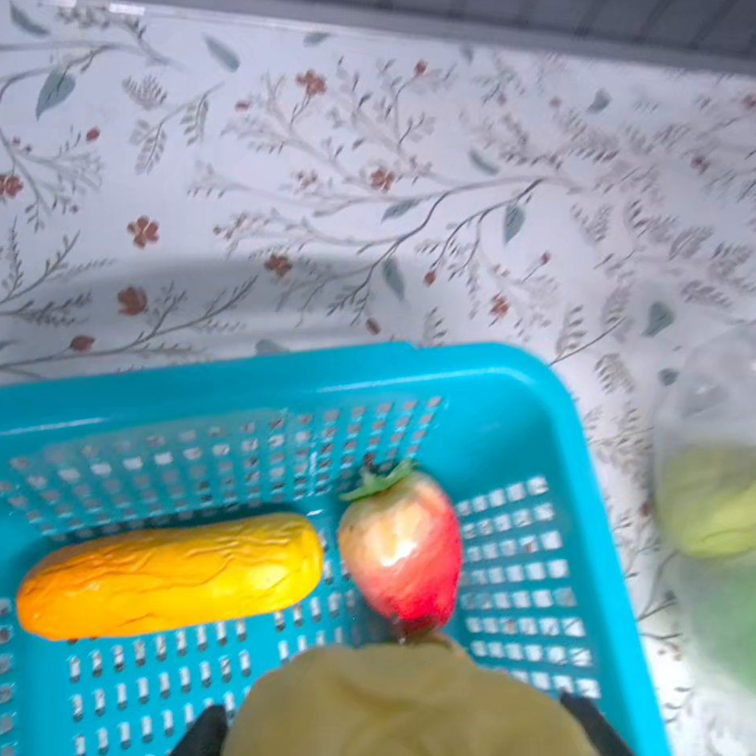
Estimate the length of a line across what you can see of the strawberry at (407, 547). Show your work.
Actual span ≈ 5.5 cm
Edges: (341, 559), (460, 539)
Apparent span = √((460 − 341)² + (559 − 539)²) = 121 px
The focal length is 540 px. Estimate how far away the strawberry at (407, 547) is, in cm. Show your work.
Depth = focal length × actual span / apparent span = 540 × 5.5 / 121 = 24.5 cm
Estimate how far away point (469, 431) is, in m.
0.239
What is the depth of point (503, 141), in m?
0.376
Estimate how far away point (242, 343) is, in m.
0.296
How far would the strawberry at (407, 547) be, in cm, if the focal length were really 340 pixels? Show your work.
Depth = focal length × actual span / apparent span = 340 × 5.5 / 121 = 15.5 cm
